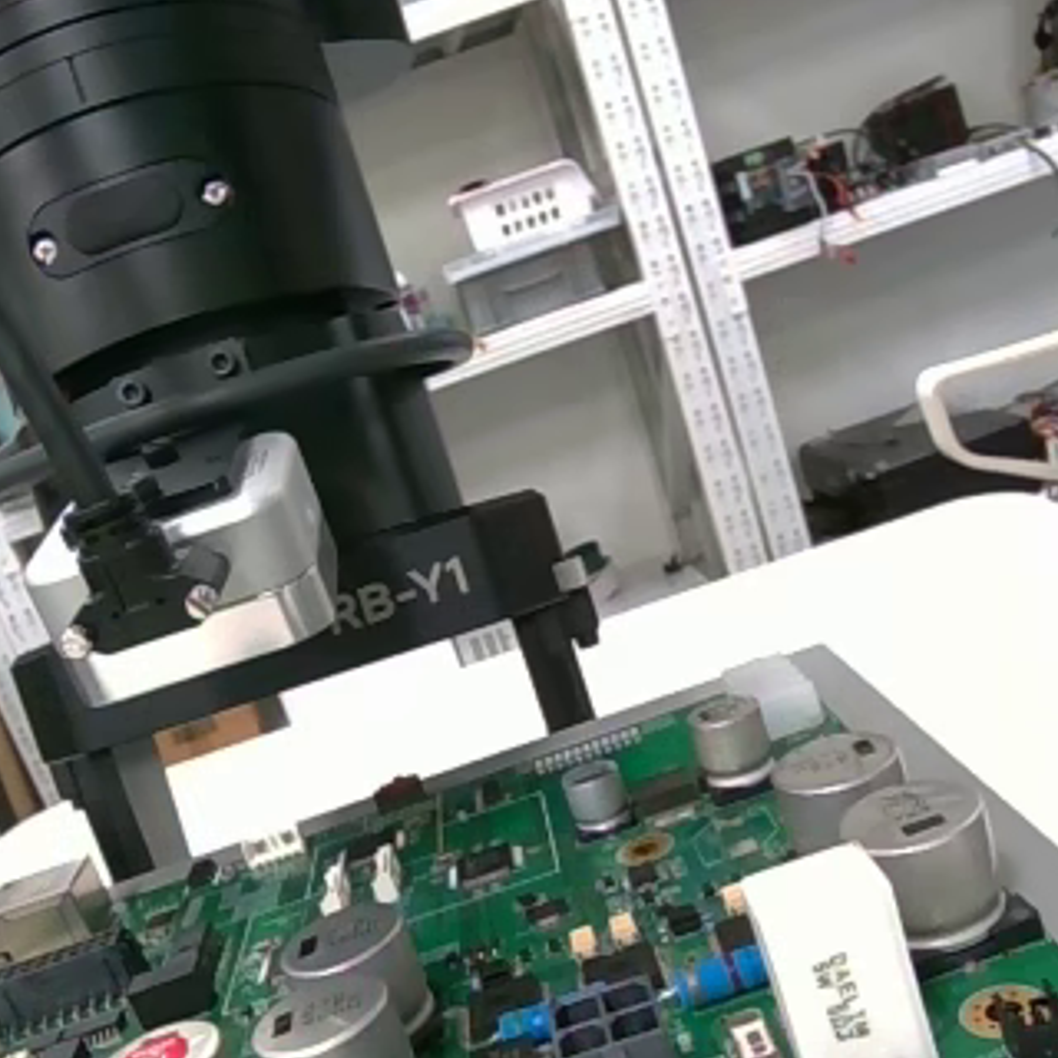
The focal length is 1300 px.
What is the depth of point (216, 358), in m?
0.289
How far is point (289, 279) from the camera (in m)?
0.292
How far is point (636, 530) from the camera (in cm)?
289.8
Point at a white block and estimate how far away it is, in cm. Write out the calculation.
Location: (834, 943)
Edge pixels: (778, 999), (911, 959)
Span in pixels = √((911 - 778)² + (999 - 959)²) = 139 px
Physical span ≈ 1.5 cm
Distance = focal length · physical span / span in pixels = 1300 · 1.5 / 139 = 14.0 cm
